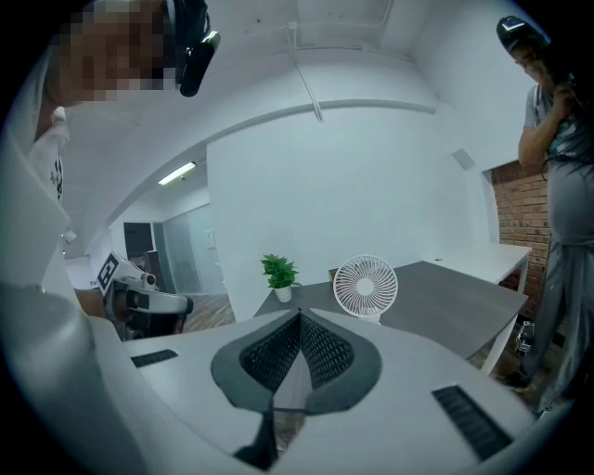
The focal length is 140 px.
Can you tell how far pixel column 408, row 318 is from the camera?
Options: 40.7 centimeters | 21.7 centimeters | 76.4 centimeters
40.7 centimeters

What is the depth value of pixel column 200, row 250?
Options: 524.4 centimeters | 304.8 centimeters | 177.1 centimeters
304.8 centimeters

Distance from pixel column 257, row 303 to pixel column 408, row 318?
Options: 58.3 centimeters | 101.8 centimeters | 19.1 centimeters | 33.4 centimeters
101.8 centimeters

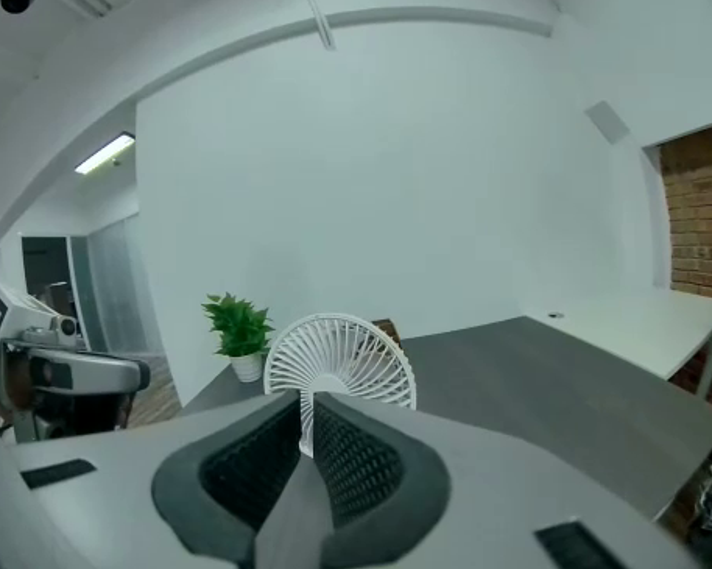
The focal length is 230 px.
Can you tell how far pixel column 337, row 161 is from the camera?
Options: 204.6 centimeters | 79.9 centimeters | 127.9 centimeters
79.9 centimeters

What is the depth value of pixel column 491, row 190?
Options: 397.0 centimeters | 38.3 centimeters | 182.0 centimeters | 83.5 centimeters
83.5 centimeters

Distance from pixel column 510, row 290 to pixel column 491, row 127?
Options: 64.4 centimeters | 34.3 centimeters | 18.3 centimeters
64.4 centimeters

